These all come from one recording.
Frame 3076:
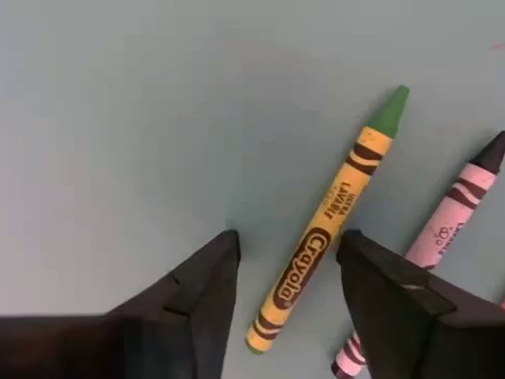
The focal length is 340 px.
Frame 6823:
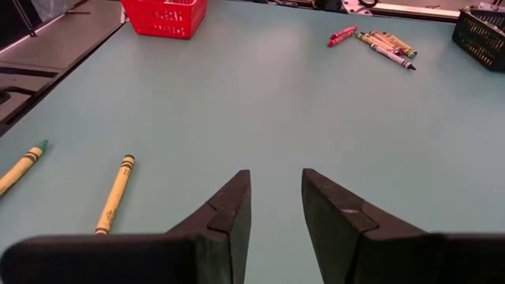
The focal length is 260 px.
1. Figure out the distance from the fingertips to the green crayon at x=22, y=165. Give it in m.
around 0.22 metres
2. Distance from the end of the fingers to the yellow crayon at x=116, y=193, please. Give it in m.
around 0.14 metres
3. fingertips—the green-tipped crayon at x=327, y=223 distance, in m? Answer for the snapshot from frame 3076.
around 0.02 metres
